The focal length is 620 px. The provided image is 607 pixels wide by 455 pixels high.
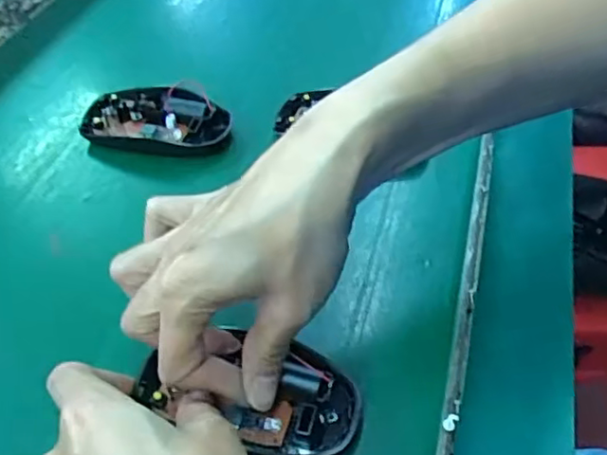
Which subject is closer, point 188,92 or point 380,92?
point 380,92

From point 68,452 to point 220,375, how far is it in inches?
2.96

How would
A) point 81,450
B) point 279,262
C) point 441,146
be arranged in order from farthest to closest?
point 441,146 > point 279,262 > point 81,450

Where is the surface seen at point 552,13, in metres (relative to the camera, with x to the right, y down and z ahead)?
(0.102, -0.088, 0.254)

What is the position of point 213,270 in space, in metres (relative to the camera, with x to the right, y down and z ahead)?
(-0.035, 0.017, 0.241)

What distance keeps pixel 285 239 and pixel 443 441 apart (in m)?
0.13

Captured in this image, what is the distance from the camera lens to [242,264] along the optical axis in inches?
9.32

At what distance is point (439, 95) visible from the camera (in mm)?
243

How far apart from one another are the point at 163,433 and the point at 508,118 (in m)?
0.20

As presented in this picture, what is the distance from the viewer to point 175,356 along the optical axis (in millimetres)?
258

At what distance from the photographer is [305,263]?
237mm

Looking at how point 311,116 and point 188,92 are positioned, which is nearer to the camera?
point 311,116

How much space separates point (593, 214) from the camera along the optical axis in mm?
661

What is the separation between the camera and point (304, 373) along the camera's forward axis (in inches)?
11.50

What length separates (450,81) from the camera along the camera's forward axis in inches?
9.57

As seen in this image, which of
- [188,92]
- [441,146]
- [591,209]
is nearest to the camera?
[441,146]

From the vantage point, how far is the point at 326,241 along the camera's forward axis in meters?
0.24

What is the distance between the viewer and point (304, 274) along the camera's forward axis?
0.786 ft

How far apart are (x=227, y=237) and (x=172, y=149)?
19.5cm

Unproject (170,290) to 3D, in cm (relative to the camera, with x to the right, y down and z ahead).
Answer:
(-5.4, 2.5, 24.9)

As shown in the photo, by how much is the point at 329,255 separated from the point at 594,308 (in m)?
0.52

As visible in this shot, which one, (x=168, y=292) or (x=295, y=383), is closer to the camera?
(x=168, y=292)

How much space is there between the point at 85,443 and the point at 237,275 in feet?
0.26
